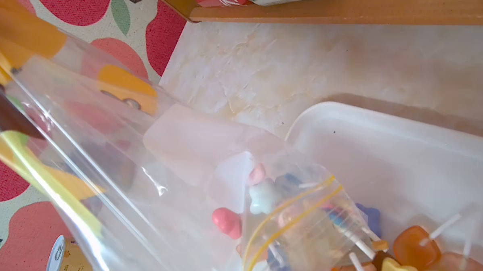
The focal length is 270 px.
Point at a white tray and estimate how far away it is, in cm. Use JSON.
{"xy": [414, 169], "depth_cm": 17.4}
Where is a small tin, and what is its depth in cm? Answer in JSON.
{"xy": [70, 270], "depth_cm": 44.6}
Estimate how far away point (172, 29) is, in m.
0.560
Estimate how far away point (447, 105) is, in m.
0.175
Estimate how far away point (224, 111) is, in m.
0.344
